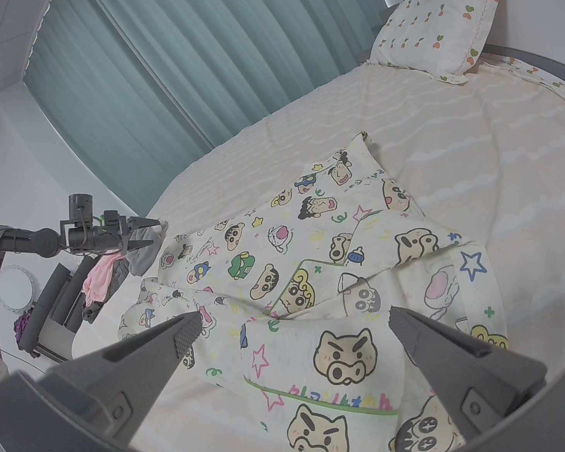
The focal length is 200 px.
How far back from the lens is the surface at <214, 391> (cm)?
19.2 cm.
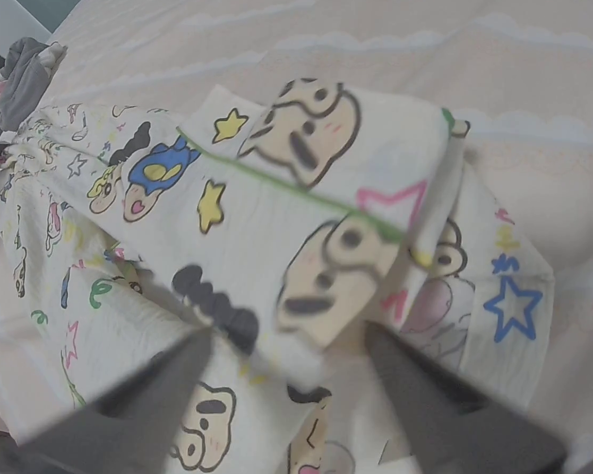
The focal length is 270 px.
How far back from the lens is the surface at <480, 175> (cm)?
11.2 cm.
